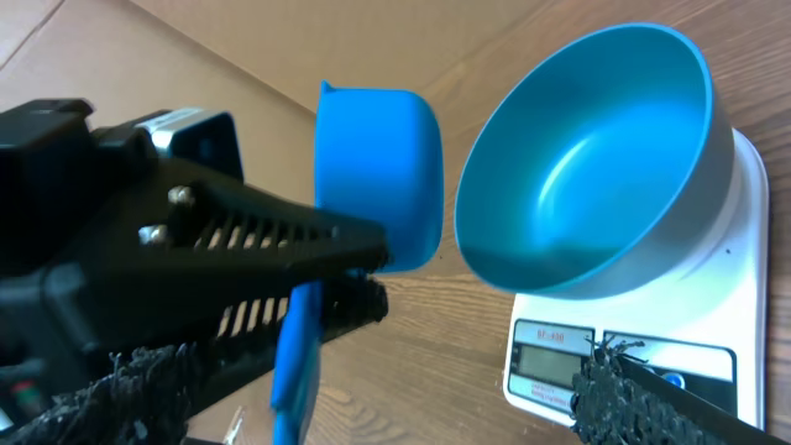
If the robot picked up the display, would it need to carry it left or right to reach the white scale seen at (696,313)? -> Right
Is the blue bowl seen at (597,173) located left or right of the gripper in the camera view? -> Right
When the white scale seen at (696,313) is moved to the blue bowl seen at (597,173), is the motion up or down in the image? -> Up
